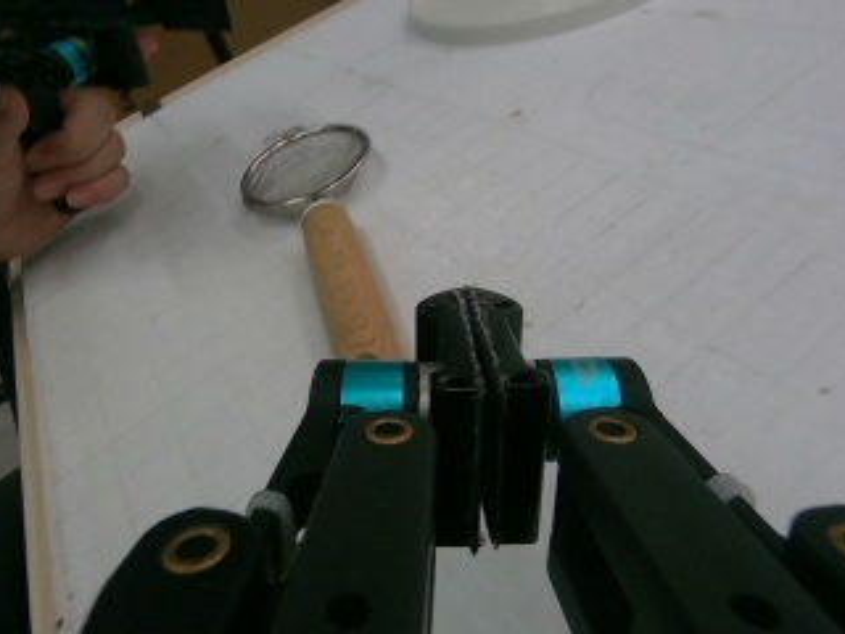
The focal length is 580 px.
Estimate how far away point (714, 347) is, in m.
0.16
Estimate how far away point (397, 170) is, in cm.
28.6
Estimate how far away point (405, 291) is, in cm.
22.0
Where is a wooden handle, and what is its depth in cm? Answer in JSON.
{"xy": [352, 299], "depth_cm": 20.1}
